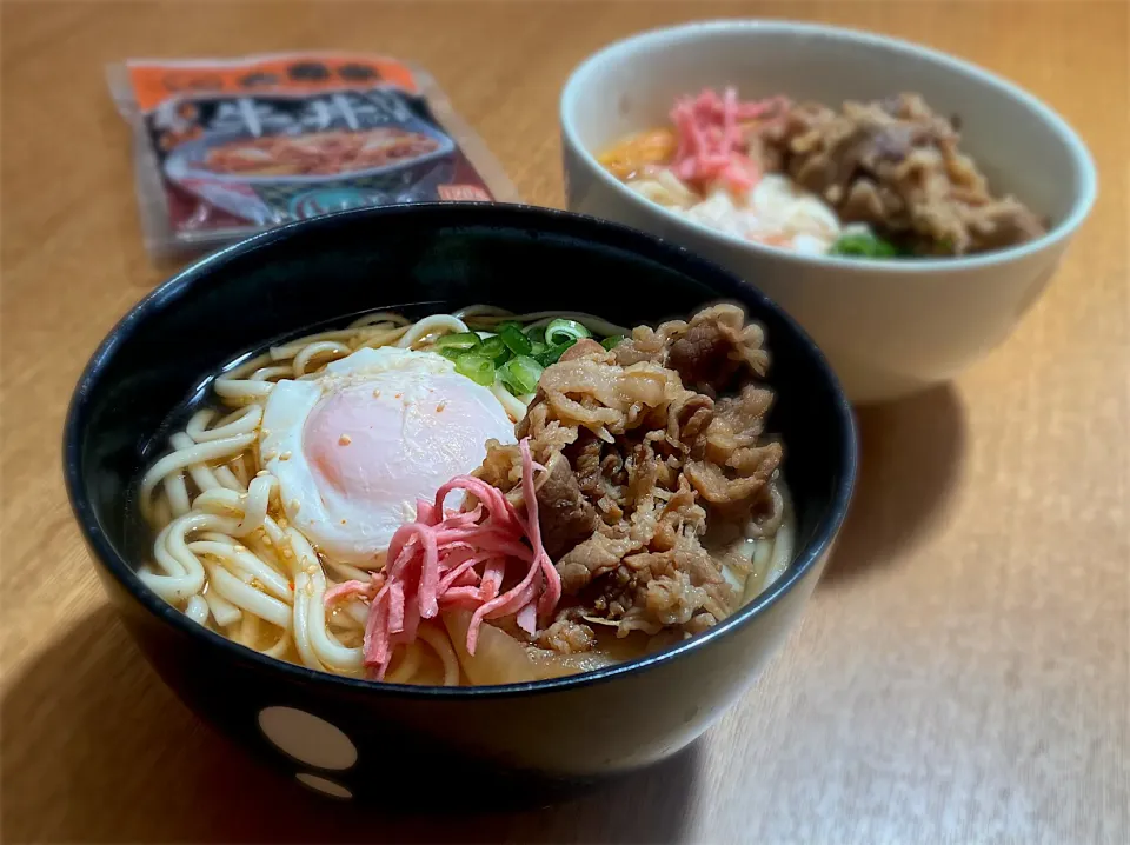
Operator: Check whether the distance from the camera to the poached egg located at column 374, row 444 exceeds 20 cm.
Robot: yes
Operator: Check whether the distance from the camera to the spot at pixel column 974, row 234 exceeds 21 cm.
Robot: yes
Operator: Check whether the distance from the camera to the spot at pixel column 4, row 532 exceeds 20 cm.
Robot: yes
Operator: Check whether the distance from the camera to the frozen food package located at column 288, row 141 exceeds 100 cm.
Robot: no
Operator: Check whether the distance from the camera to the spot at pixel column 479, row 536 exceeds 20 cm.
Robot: yes
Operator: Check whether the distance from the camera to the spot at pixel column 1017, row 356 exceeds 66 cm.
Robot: no
